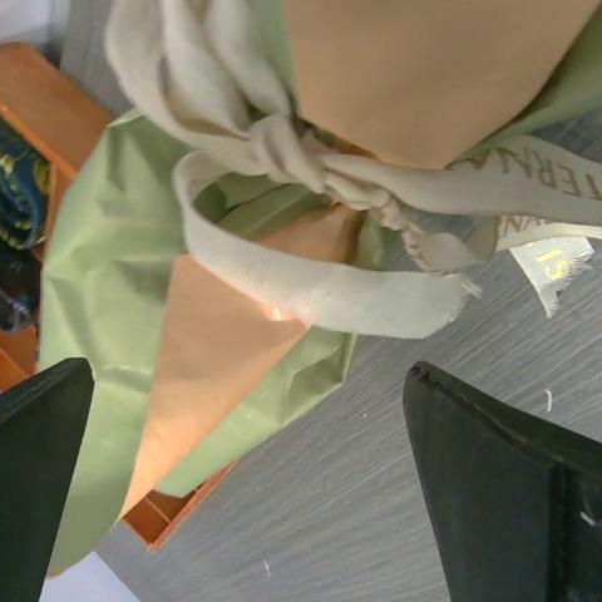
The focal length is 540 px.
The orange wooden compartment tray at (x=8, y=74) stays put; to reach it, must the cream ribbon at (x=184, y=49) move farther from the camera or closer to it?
farther
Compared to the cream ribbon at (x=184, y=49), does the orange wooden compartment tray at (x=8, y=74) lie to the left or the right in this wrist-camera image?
left
